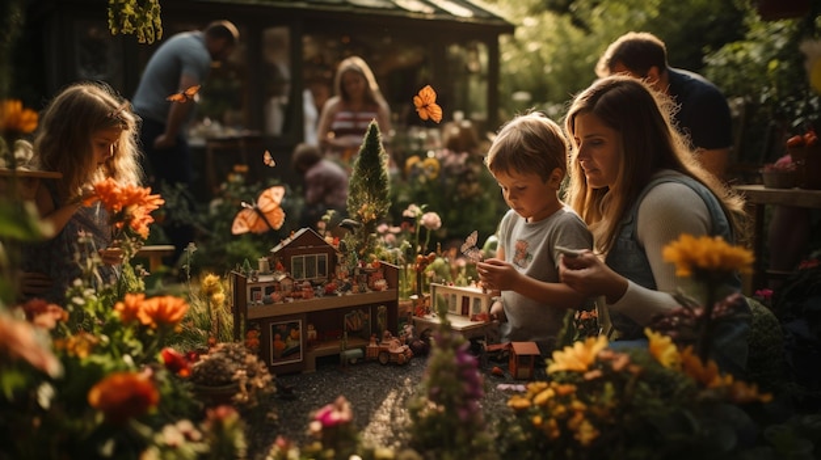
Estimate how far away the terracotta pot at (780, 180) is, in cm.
455.7
